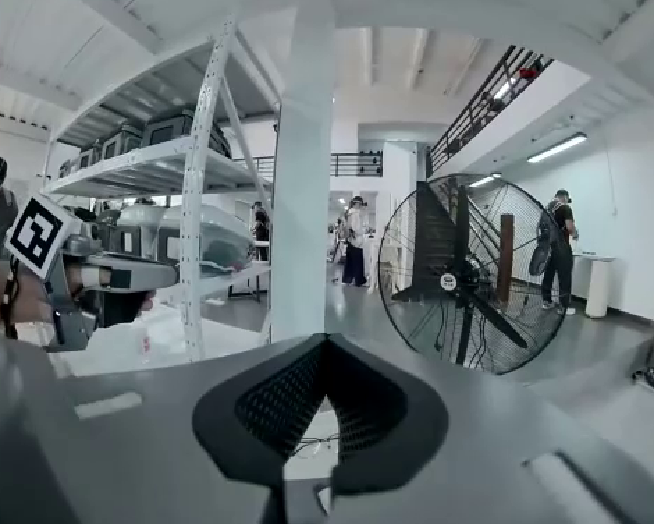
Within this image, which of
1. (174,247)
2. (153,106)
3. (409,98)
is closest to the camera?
(174,247)

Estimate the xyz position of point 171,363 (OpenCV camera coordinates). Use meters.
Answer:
(-0.657, 0.447, 0.758)

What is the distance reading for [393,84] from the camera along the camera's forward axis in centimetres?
487.9

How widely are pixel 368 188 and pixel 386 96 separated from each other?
2.969 metres

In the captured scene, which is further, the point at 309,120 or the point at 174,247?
the point at 309,120

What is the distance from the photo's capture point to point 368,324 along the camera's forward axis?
2.201m

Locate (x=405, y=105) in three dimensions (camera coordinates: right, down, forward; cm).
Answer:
(233.7, -458.4, 496.0)

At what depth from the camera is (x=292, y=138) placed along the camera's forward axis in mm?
845

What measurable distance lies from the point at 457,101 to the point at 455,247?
7.043m

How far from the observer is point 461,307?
756mm

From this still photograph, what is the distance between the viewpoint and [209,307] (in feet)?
7.710

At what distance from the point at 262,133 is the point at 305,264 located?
19.147ft

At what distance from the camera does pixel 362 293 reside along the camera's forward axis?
3187 mm

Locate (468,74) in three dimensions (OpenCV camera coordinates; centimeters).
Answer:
(380.7, -488.9, 362.0)

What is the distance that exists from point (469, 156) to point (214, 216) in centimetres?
418.5

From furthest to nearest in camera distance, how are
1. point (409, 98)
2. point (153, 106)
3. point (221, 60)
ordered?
point (409, 98) > point (153, 106) > point (221, 60)

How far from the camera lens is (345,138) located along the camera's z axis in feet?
18.158

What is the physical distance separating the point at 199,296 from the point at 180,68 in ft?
2.885

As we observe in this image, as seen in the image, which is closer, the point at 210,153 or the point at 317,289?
the point at 210,153

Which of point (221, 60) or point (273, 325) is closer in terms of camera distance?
point (221, 60)

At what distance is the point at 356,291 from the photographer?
3.218 m

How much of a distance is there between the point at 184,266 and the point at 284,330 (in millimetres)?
588

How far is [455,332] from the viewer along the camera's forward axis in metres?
0.798
